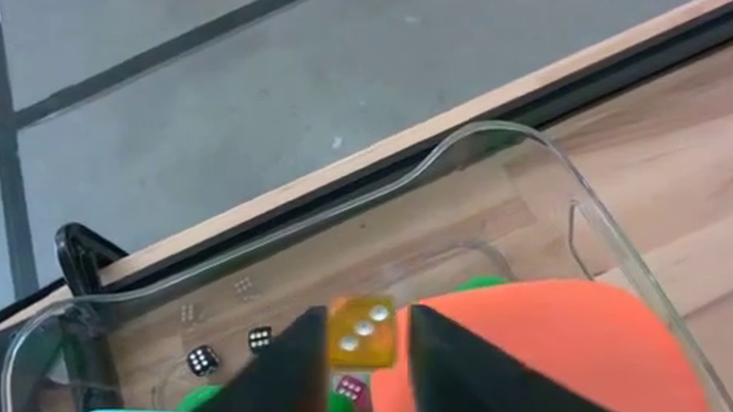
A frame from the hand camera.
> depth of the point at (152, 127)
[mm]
1418 millimetres.
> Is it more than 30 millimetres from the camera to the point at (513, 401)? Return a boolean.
True
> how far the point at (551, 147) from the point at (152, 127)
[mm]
1332 millimetres.
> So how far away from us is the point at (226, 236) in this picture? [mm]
315 millimetres.
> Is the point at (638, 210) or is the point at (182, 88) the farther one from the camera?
The point at (182, 88).
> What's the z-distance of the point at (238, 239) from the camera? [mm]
317 millimetres.
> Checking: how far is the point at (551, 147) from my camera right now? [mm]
327 millimetres.
